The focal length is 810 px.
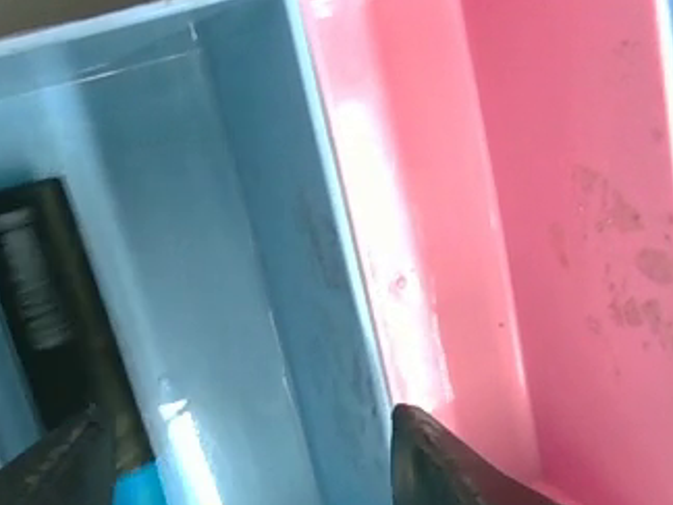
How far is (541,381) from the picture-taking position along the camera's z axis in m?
0.247

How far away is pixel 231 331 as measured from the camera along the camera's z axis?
0.709 ft

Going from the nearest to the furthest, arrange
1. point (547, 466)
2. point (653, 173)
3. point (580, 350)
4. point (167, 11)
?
1. point (167, 11)
2. point (653, 173)
3. point (580, 350)
4. point (547, 466)

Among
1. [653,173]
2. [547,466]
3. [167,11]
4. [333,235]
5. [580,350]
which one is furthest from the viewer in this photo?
[547,466]

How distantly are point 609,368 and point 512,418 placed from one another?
0.048 m

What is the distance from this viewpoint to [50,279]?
0.184m

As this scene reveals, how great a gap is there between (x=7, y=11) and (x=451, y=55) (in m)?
0.117

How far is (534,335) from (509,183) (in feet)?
0.149

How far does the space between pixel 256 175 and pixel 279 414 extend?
0.228ft

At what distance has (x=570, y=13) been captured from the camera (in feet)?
0.628

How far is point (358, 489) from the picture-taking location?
7.44 inches

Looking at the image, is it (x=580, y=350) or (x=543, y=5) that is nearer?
(x=543, y=5)

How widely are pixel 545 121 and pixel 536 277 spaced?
46 mm

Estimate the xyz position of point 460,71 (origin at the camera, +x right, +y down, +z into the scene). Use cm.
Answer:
(3.3, -4.9, 23.3)

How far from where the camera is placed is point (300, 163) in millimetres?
160

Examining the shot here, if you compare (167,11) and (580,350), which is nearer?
(167,11)

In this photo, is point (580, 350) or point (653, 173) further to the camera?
point (580, 350)

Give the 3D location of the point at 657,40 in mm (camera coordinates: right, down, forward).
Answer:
(63, -41, 172)

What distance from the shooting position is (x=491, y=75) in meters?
0.226

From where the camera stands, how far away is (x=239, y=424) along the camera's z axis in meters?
0.219

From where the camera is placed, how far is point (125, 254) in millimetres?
203

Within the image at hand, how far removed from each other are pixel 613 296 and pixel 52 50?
0.142 m

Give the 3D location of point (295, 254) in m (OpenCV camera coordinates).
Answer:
(-0.009, 0.001, 0.182)
